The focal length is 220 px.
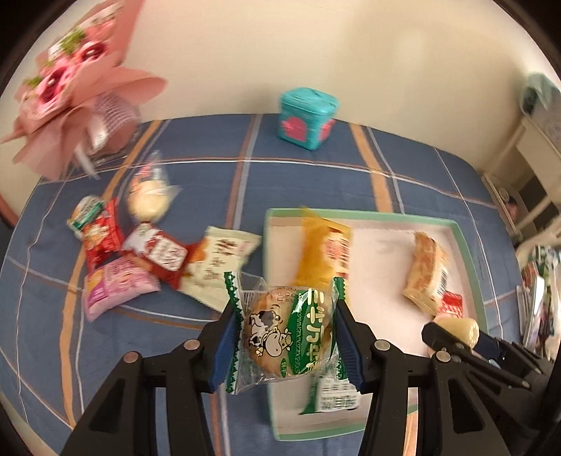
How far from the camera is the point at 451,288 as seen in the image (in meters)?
0.237

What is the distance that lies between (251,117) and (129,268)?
1.163ft

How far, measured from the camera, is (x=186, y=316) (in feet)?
0.656

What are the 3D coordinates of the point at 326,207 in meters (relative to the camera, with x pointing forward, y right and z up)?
(0.274, 0.055, 0.050)

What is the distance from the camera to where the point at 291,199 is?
275 millimetres

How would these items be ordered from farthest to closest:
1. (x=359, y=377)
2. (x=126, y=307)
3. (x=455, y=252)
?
(x=455, y=252) → (x=126, y=307) → (x=359, y=377)

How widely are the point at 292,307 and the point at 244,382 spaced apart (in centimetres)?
5.5

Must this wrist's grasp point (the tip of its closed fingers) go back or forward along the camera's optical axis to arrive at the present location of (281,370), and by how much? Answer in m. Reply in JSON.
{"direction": "back", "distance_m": 0.035}

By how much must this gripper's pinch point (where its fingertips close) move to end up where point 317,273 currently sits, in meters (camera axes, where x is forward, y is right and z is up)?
(0.052, 0.029, 0.011)

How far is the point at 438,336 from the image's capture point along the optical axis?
125 mm

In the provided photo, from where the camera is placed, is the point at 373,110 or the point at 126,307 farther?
the point at 373,110

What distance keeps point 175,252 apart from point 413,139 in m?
0.549

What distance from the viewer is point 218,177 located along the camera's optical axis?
28.3 cm

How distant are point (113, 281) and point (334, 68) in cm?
47.6

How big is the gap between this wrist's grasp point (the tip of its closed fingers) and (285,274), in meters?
0.099

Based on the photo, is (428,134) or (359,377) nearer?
(359,377)

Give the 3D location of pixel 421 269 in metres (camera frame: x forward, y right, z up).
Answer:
(0.217, 0.162, -0.028)

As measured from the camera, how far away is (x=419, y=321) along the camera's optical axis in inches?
8.42

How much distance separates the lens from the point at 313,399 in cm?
15.6

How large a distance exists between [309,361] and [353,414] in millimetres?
143

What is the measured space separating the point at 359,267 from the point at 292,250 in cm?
8.0

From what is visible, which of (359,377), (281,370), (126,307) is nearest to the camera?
(359,377)

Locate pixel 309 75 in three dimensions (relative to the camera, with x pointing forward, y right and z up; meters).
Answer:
(0.312, 0.047, 0.323)

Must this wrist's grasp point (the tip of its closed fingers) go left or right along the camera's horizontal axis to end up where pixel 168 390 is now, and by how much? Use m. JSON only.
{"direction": "left", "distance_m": 0.036}

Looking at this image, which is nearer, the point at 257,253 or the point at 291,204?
the point at 257,253

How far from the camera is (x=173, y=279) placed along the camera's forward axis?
196 mm

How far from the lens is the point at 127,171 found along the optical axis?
28.4cm
